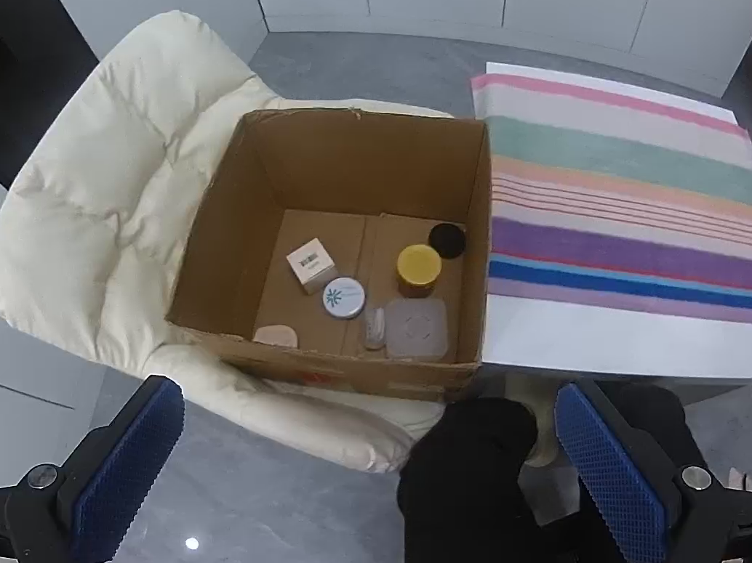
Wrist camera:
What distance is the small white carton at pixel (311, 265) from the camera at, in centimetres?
About 60.1 centimetres.
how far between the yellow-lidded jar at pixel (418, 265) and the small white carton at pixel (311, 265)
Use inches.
About 5.7 inches.
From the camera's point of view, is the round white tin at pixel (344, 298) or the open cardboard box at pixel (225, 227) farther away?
The round white tin.
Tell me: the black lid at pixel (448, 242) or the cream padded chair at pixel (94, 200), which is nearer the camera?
The cream padded chair.
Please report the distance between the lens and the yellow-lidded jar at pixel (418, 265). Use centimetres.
About 56.6 centimetres.
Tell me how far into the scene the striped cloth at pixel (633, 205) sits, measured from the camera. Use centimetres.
About 59.8 centimetres.
